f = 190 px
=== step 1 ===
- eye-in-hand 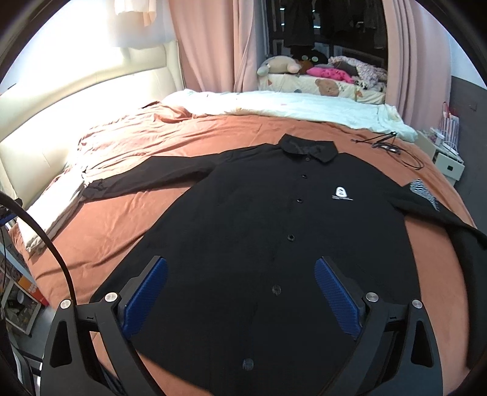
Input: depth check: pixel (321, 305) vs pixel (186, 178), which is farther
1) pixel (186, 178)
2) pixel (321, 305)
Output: 1
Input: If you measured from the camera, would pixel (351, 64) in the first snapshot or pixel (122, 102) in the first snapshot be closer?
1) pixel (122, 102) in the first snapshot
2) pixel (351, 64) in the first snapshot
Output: 1
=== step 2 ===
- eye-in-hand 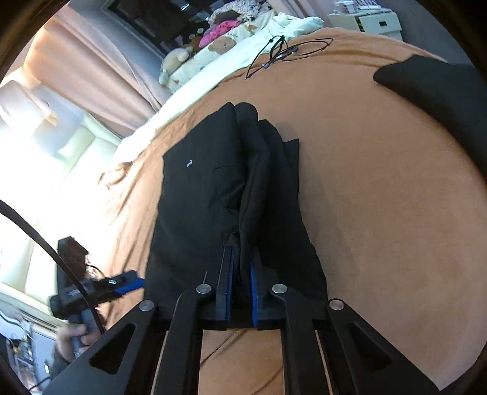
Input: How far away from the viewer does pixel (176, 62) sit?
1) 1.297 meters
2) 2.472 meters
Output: 1
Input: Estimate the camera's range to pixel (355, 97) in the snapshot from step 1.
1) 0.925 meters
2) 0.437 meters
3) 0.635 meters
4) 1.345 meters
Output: 4
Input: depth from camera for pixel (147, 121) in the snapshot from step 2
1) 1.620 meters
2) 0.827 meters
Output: 1
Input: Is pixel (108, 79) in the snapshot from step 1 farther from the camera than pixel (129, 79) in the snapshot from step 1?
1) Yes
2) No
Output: 2
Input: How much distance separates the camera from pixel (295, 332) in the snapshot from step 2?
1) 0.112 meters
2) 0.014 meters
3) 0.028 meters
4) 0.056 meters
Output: 4
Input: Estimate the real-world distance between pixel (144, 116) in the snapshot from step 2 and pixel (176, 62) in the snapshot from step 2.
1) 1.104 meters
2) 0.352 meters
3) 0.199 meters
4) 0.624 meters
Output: 4
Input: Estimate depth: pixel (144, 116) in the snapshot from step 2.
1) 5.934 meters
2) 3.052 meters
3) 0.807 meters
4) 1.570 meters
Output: 4
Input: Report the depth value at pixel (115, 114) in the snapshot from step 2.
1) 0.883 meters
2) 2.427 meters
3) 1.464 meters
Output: 3
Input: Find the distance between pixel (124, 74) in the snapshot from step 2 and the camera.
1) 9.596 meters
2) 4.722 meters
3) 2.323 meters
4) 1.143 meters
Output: 4
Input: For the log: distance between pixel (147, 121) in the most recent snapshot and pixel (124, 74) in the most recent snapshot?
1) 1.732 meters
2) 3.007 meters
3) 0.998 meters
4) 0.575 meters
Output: 4
